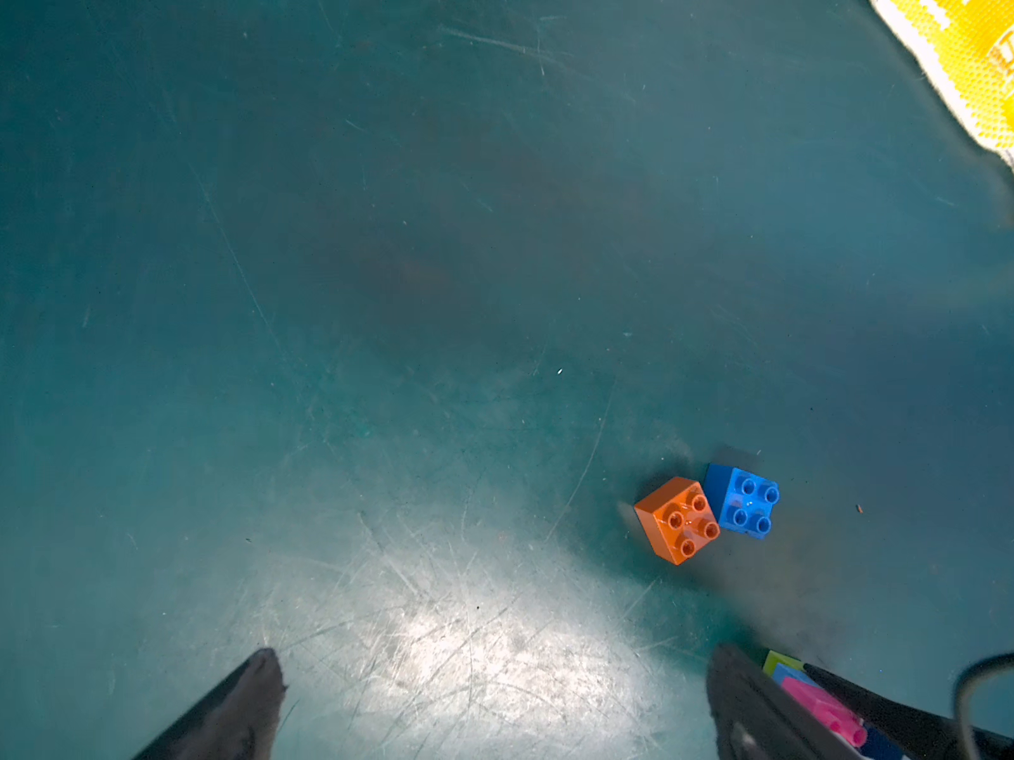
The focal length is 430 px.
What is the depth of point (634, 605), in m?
0.240
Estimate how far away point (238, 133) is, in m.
0.190
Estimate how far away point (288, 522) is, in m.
0.199
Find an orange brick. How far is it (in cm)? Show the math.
Position in the image: (680, 526)
Edge pixels: (647, 535), (709, 505)
Apparent size = √((709 − 647)² + (535 − 505)²) = 69 px
True size ≈ 3.5 cm
Distance from the camera = focal length × true size / apparent size = 430 × 3.5 / 69 = 21.8 cm
